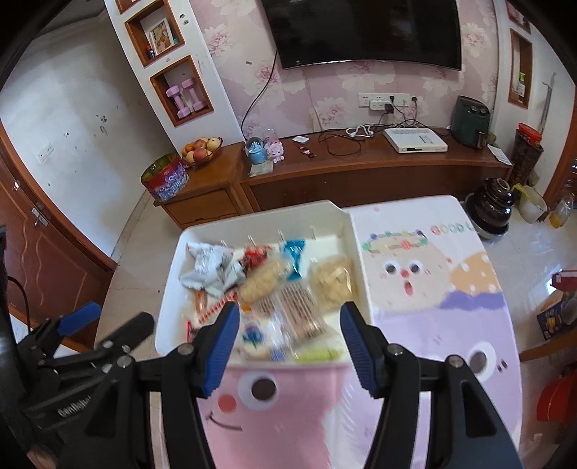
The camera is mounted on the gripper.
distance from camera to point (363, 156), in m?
In camera coordinates, point (363, 156) has a depth of 1.023 m.
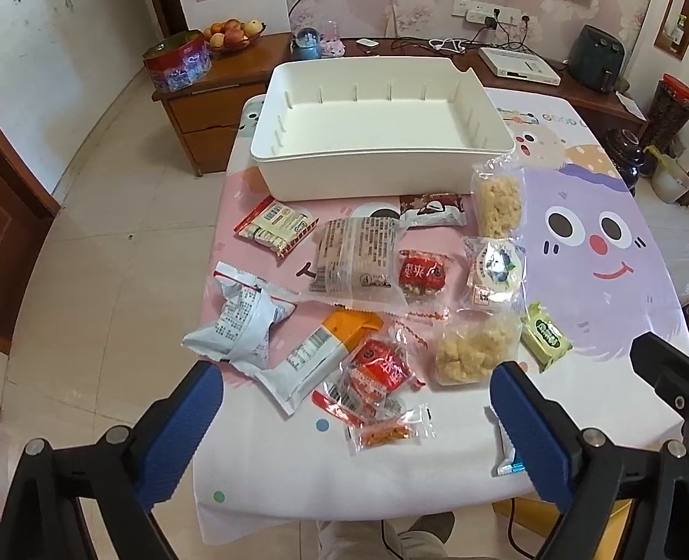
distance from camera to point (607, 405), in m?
In camera coordinates, point (607, 405) has a depth of 0.278 m.
